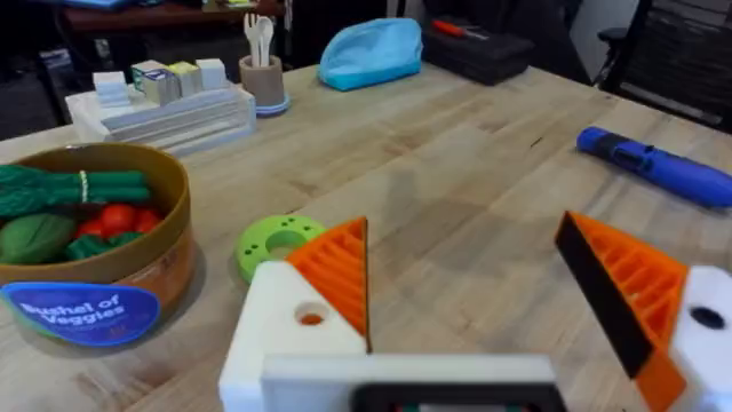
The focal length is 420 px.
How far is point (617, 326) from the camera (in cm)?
12.2
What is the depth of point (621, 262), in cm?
12.9
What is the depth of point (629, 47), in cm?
149.5
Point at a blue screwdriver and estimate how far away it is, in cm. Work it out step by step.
Position in the image: (687, 177)
Opposite edges: (650, 181), (663, 150)
Size in pixels = sqrt((663 - 650)^2 + (181 - 150)^2) = 34 px
Actual size ≈ 4.3 cm
Depth = focal length * actual size / size in pixels = 420 * 4.3 / 34 = 53.1 cm
